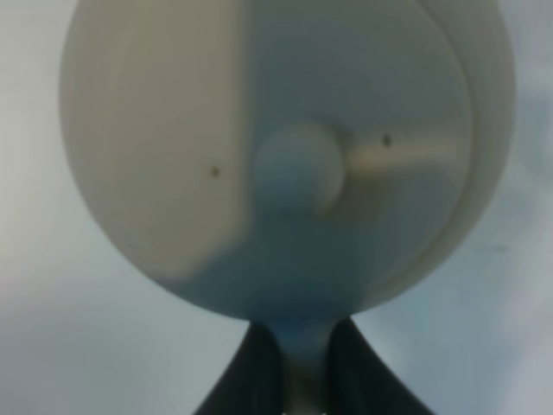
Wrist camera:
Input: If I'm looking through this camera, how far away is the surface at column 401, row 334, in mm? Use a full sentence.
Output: Looking through the camera, the surface at column 401, row 334 is about 294 mm away.
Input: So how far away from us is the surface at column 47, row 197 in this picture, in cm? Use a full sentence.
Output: The depth of the surface at column 47, row 197 is 23.1 cm.
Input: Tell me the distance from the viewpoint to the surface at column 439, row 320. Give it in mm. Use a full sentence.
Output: Relative to the camera, the surface at column 439, row 320 sits at a depth of 297 mm.
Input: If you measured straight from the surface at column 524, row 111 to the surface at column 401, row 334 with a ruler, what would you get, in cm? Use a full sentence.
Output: Measured point to point, the surface at column 524, row 111 and the surface at column 401, row 334 are 13.4 cm apart.
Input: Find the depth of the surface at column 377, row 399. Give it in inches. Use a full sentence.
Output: The z-distance from the camera to the surface at column 377, row 399 is 3.3 in.
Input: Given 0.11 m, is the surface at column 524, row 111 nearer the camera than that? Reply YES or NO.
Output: NO.
